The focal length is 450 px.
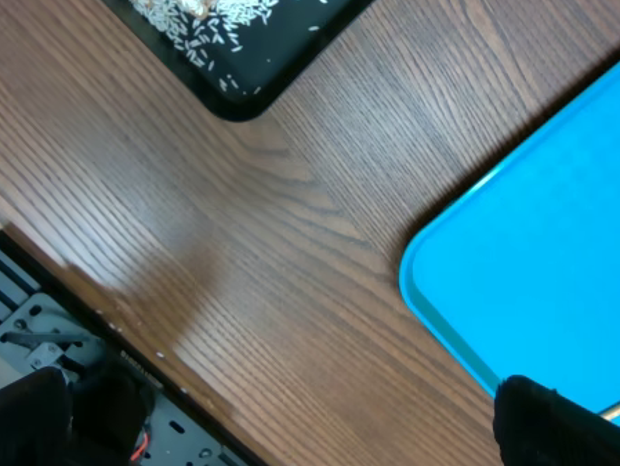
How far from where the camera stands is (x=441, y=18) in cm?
30.9

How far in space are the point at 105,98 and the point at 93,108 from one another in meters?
0.012

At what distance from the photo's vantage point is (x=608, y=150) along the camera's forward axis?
34.6cm

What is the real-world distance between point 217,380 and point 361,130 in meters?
0.244

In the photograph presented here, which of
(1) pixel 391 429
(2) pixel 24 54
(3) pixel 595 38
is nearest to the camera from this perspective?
(2) pixel 24 54

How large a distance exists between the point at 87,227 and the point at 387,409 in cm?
30.3

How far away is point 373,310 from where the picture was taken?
14.87 inches

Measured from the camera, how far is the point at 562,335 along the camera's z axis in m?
0.395

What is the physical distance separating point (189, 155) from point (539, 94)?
0.842 feet

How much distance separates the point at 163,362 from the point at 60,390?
0.311 m

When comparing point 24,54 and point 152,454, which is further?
point 152,454

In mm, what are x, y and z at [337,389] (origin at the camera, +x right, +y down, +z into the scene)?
(24, 139, 401)

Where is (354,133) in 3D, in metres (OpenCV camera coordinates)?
(0.032, -0.072, 0.330)

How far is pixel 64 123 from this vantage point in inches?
12.28

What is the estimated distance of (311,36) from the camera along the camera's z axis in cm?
30.1

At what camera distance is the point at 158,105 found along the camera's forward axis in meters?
0.313

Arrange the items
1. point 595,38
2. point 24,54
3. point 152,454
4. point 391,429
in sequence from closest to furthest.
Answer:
point 24,54, point 595,38, point 152,454, point 391,429

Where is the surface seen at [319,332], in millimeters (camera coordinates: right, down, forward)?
(8, 84, 381)

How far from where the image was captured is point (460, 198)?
1.119ft

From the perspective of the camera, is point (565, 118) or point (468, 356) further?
point (468, 356)

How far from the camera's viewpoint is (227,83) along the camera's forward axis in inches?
12.16

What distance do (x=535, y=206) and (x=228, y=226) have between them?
23.8 cm

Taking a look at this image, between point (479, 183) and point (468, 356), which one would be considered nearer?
point (479, 183)
